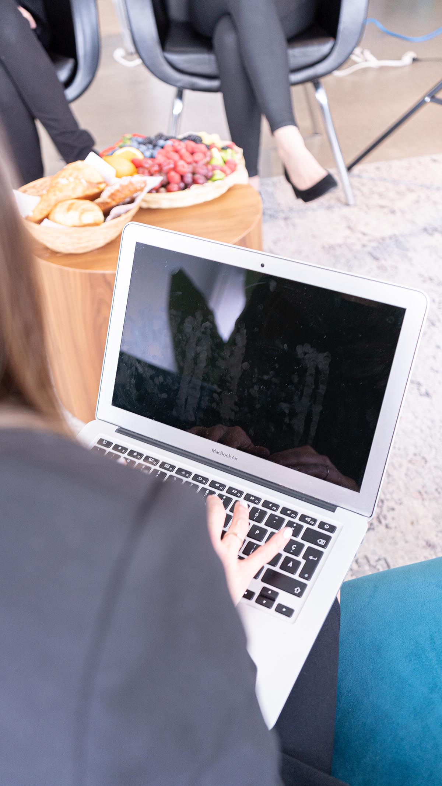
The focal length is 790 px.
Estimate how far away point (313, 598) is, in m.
0.610
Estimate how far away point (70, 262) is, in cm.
89.9
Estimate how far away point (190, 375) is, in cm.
68.2
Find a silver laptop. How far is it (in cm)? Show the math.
Position in the image: (261, 412)
Edges: (206, 243), (273, 722)
Size in pixels = √((273 − 206)² + (722 − 243)²) = 484 px
Actual size ≈ 40.4 cm
Depth = focal length × actual size / size in pixels = 790 × 40.4 / 484 = 65.9 cm
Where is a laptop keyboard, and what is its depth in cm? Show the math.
Position in the image: (264, 524)
Edges: (99, 439), (315, 576)
Size in pixels = √((315 − 99)² + (576 − 439)²) = 256 px
Actual size ≈ 21.0 cm
Depth = focal length × actual size / size in pixels = 790 × 21.0 / 256 = 64.8 cm
